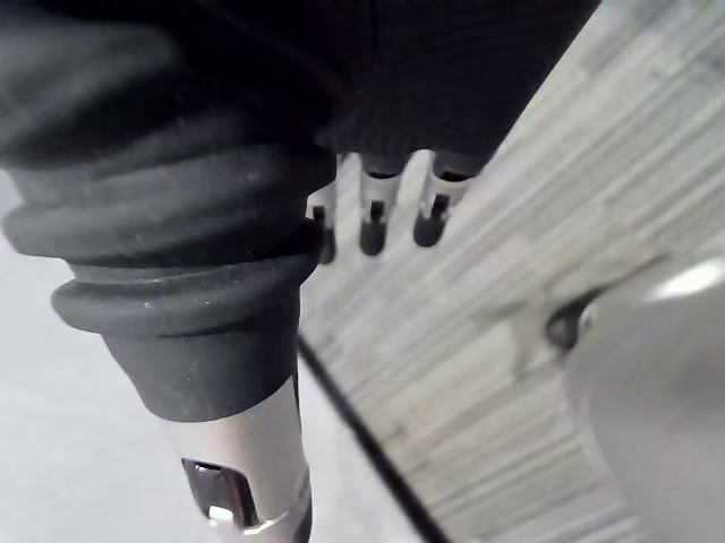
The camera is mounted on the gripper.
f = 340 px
Where along the depth axis is the point at [329, 427], counting from the camera? Reply in plain English.
=> 62.0 cm.
How far away from the viewer does the point at [580, 82] sit? Reply in plain English.
=> Roughly 54.1 cm.
Would you say the point at [501, 471] is behind the point at [117, 295], depth-wise, from the camera's view?
=> yes
